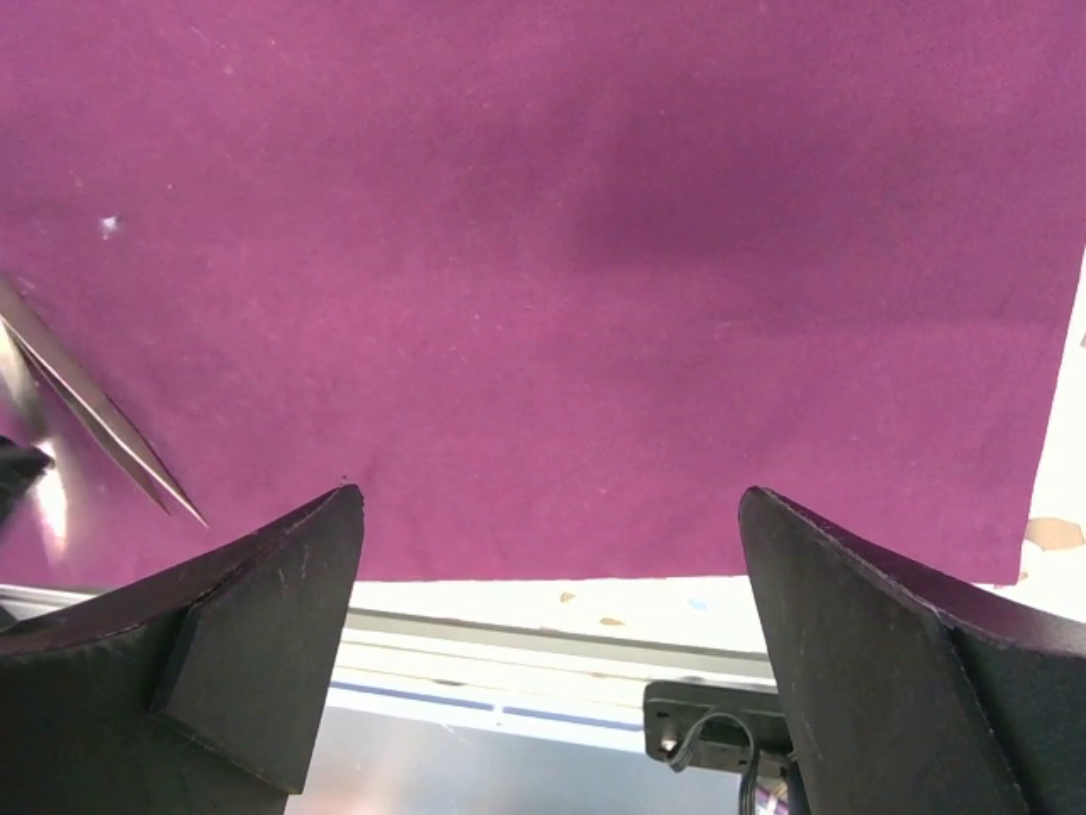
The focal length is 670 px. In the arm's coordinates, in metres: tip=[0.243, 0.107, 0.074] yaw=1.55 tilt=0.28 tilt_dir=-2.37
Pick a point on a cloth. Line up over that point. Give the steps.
Cloth: at (560, 275)
Spot straight below the gripper: (596, 343)
Offset right in the picture ≈ -0.010 m
Offset up in the picture ≈ 0.022 m
Picture right, in the arm's axes = (cos(yaw), sin(yaw)) = (cos(1.55), sin(1.55)) = (0.021, 1.000)
Picture up, in the arm's axes = (-sin(yaw), cos(yaw)) = (-1.000, 0.021)
Move = offset right · picture right + offset up · picture up = -0.010 · (0.021, 1.000) + 0.022 · (-1.000, 0.021) = (-0.022, -0.010) m
Target = tip + move = (0.243, 0.107) + (-0.022, -0.010) = (0.221, 0.097) m
Distance to move = √((-0.022)² + (-0.010)²) = 0.024 m
Lined up already (within 0.02 m)? 0.024 ≥ 0.02, so no
